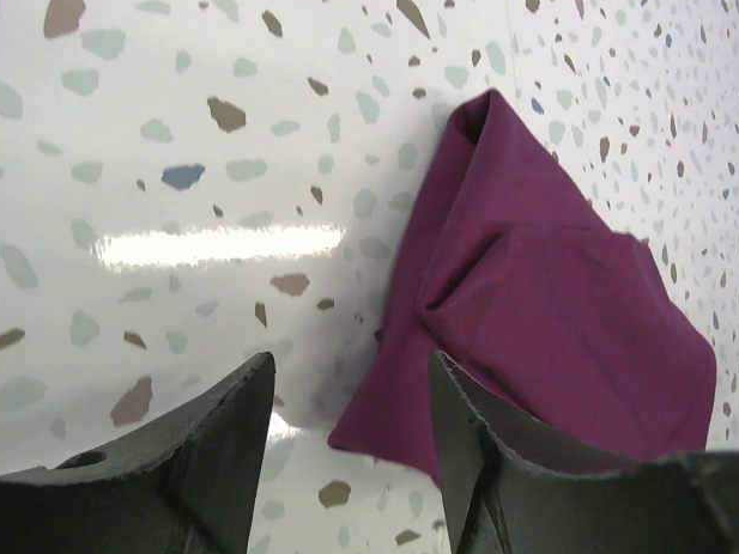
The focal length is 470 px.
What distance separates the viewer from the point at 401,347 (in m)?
0.21

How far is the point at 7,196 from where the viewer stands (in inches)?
7.13

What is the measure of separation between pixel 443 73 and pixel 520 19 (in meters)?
0.10

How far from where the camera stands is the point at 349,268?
260 millimetres

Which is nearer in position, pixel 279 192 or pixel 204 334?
pixel 204 334

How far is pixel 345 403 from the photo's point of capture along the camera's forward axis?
0.25 meters

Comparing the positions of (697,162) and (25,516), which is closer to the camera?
(25,516)

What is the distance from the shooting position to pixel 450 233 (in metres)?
0.22

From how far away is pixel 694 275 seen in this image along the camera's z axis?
481 millimetres

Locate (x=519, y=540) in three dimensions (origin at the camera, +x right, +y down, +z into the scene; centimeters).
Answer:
(2.0, 3.5, 6.1)

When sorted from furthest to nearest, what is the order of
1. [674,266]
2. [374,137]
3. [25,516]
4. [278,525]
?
[674,266] > [374,137] > [278,525] > [25,516]

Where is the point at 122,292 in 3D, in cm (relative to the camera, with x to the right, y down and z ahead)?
(-10.5, 0.7, 20.0)

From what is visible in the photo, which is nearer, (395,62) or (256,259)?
(256,259)

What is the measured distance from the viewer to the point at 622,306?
27.7cm

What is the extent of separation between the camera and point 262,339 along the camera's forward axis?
23.1 cm

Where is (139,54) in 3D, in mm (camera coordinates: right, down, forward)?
(-103, -100, 209)

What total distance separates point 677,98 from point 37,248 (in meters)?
0.57

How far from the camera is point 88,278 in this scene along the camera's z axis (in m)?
0.19

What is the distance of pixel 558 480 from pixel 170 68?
0.23 metres

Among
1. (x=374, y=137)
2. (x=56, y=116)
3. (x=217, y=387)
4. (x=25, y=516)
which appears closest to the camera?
(x=25, y=516)

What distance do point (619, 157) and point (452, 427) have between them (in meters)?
0.40

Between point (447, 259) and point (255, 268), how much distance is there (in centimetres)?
9.4

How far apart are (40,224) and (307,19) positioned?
0.553 ft
